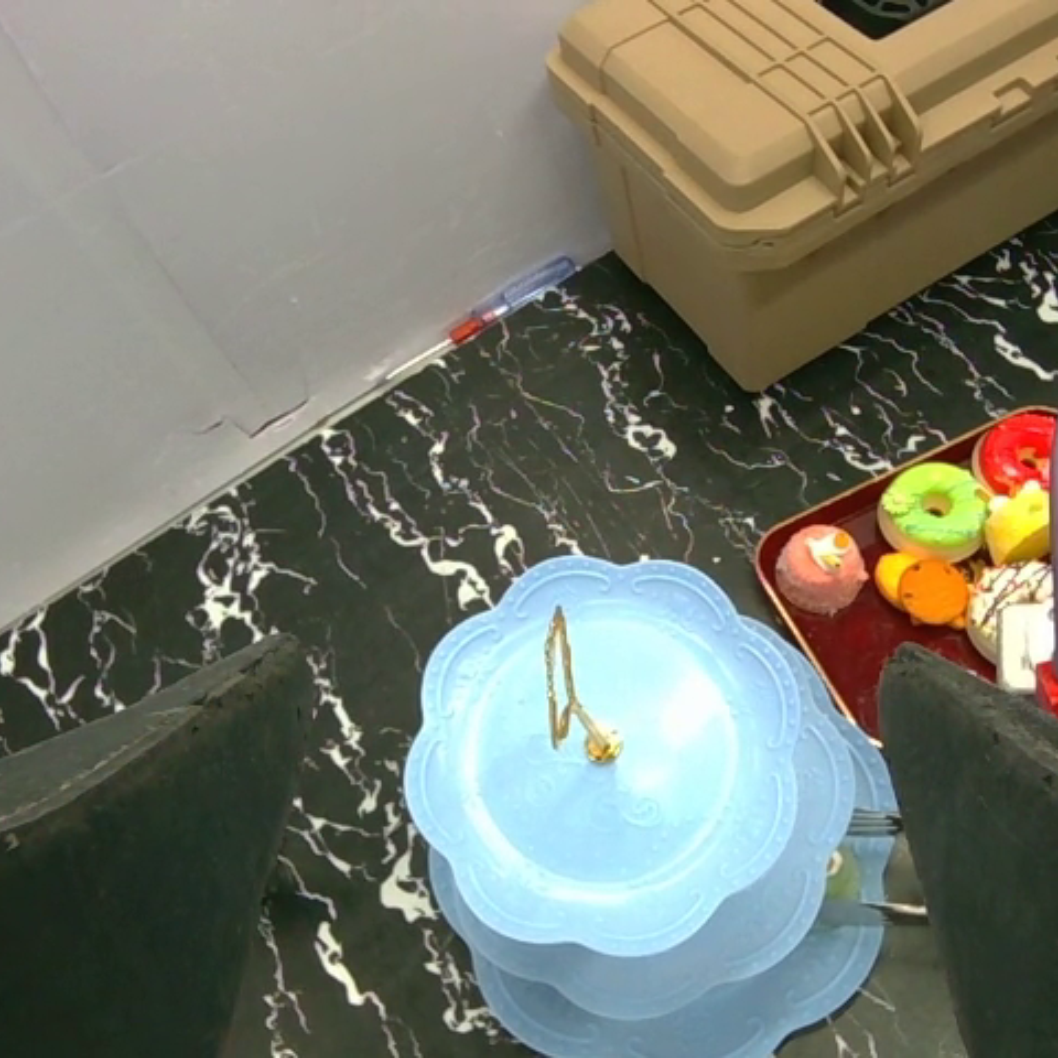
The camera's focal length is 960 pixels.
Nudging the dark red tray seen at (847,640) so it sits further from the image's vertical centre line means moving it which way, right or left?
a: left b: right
b
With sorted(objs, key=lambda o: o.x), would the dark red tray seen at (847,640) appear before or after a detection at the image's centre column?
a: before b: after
b
